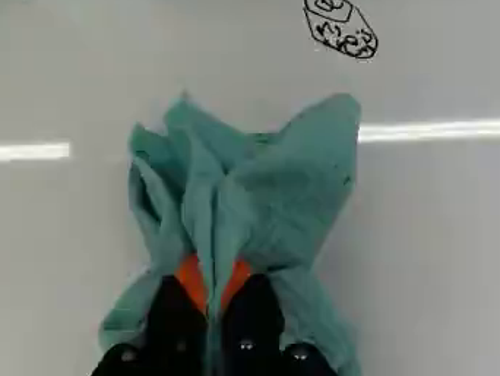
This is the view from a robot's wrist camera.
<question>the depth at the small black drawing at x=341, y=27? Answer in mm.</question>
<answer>about 293 mm</answer>
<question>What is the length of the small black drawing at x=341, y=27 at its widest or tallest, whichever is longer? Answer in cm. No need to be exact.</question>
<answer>about 7 cm</answer>
